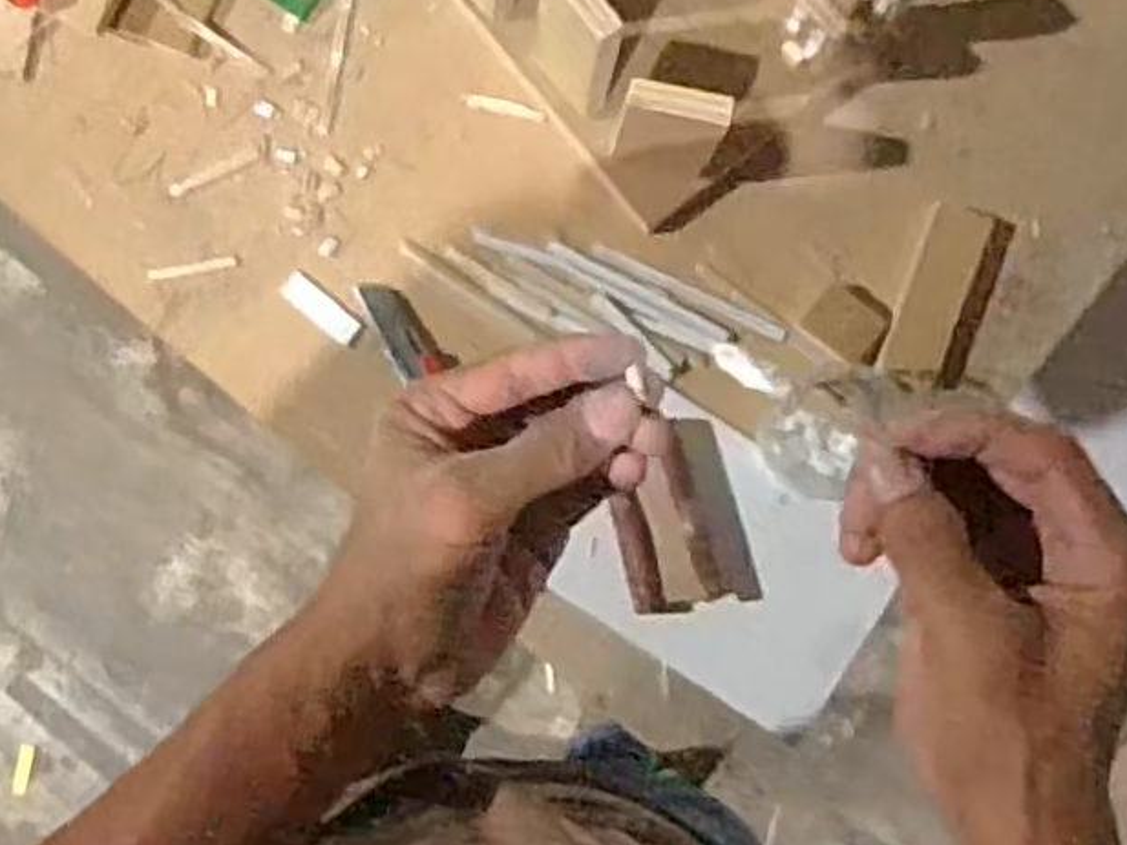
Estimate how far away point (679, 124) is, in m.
0.619
